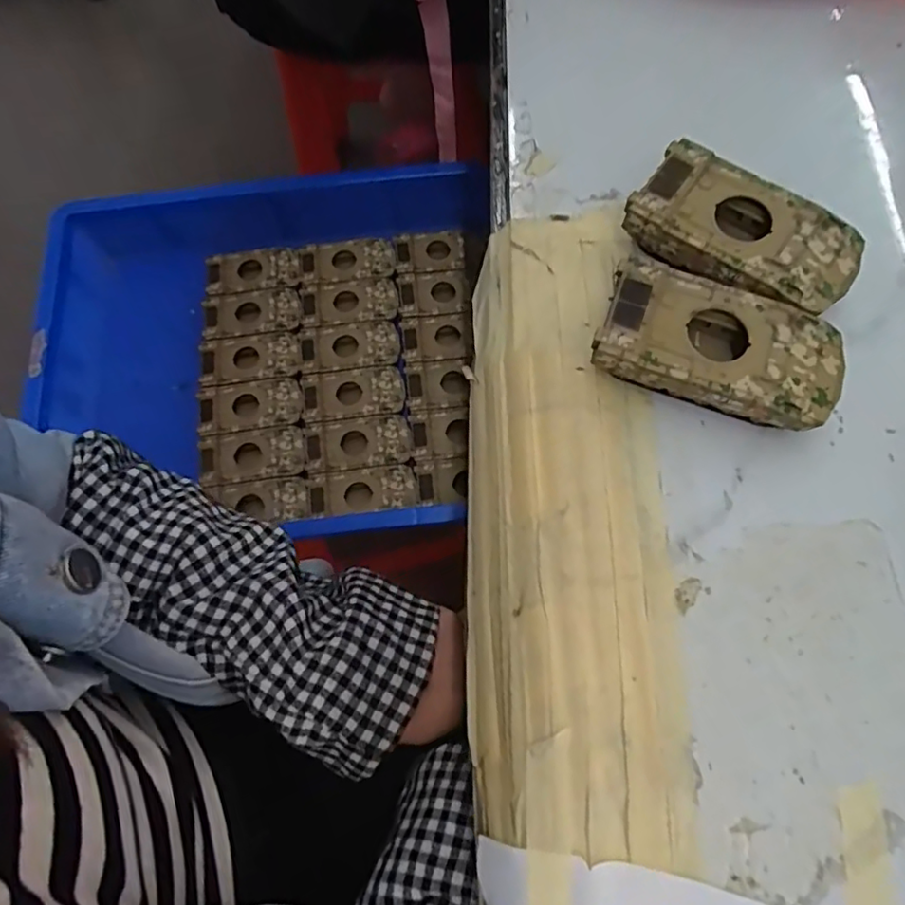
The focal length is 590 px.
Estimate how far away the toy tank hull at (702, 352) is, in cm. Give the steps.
Edge pixels: (609, 307), (842, 390)
Actual span ≈ 10.4 cm
Apparent span = sqrt((842 - 609)^2 + (390 - 307)^2) = 247 px
Depth = focal length * actual span / apparent span = 590 * 10.4 / 247 = 24.8 cm
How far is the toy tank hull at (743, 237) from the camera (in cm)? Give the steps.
Edge pixels: (643, 185), (849, 288)
Actual span ≈ 10.4 cm
Apparent span = sqrt((849 - 643)^2 + (288 - 185)^2) = 230 px
Depth = focal length * actual span / apparent span = 590 * 10.4 / 230 = 26.7 cm
